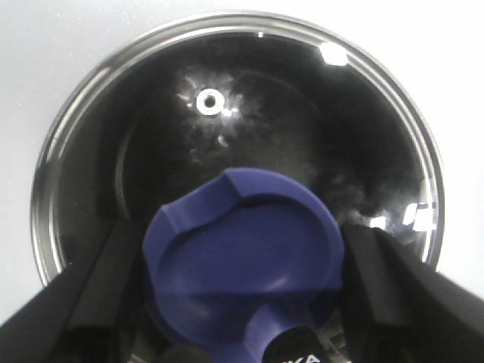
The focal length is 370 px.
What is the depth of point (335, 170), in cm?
24.6
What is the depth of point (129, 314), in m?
0.09
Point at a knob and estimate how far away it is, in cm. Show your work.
Location: (246, 253)
Opposite edges: (156, 319), (328, 211)
Apparent span = √((328 - 156)² + (319 - 211)²) = 203 px
Real span ≈ 5.4 cm
Depth = focal length · real span / apparent span = 370 · 5.4 / 203 = 9.8 cm
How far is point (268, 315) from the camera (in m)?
0.10
